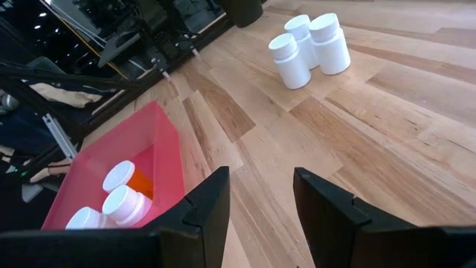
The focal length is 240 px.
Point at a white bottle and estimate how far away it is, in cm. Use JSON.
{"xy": [331, 49], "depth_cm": 31.0}
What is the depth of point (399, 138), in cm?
22.8
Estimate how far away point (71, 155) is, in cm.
65.8
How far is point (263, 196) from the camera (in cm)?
26.2
